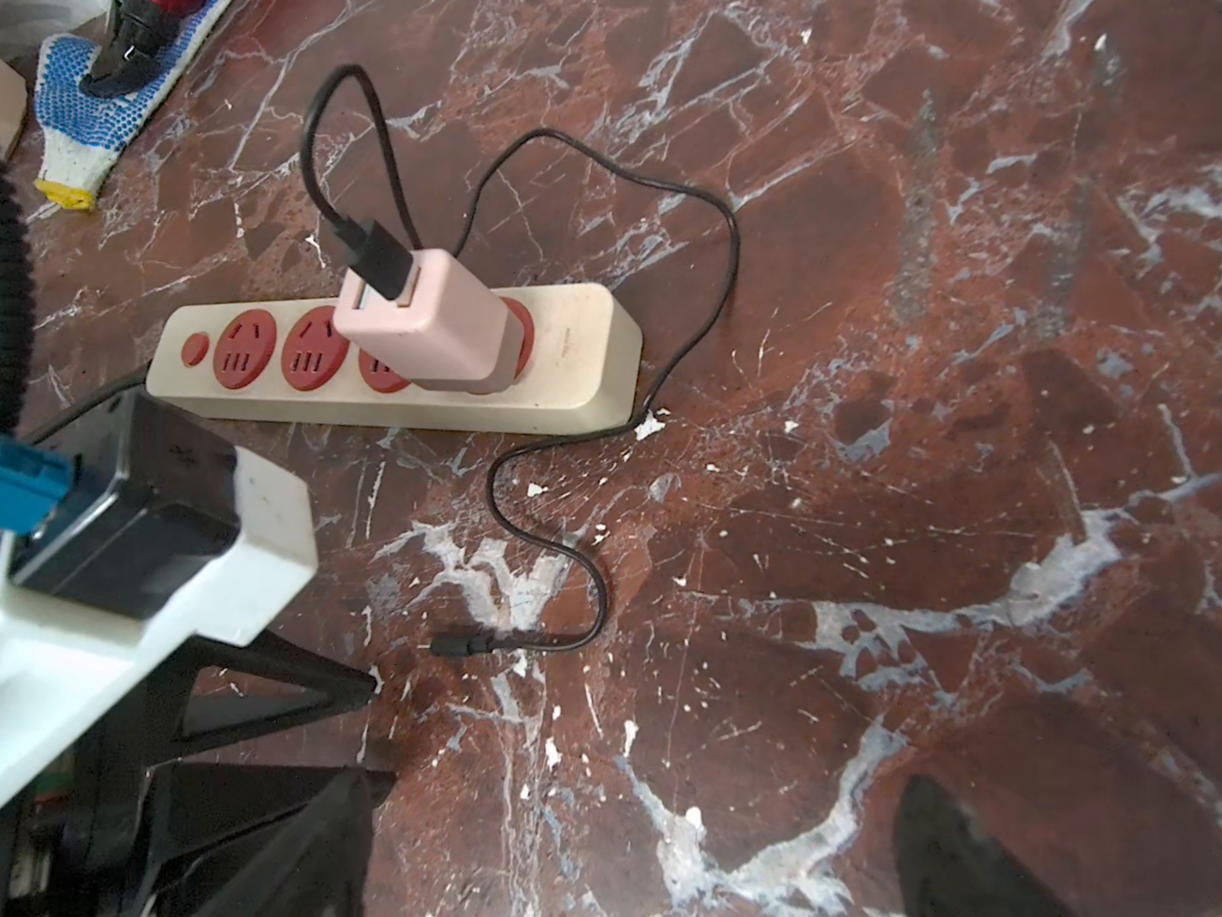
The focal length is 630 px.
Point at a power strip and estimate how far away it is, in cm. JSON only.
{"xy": [258, 360], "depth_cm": 28.2}
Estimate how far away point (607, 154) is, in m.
0.282
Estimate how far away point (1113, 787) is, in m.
0.159
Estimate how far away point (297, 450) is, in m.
0.302
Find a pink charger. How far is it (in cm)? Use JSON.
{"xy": [446, 332], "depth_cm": 18.7}
